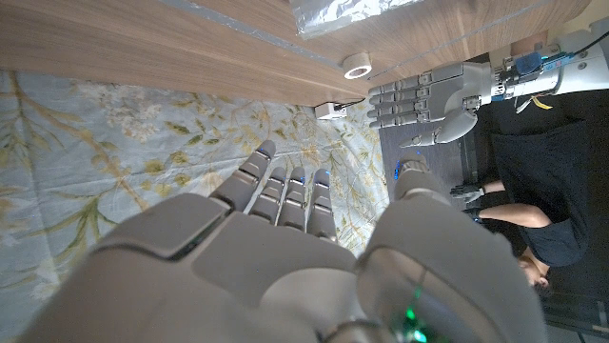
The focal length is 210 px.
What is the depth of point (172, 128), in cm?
45.9
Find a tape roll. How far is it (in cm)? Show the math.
Position in the image: (359, 66)
Opposite edges: (343, 69), (370, 62)
Span in pixels = √((370 - 343)² + (69 - 62)²) = 28 px
Physical span ≈ 6.4 cm
Depth = focal length · physical span / span in pixels = 210 · 6.4 / 28 = 48.0 cm
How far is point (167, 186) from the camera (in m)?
0.433
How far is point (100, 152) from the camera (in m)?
0.374
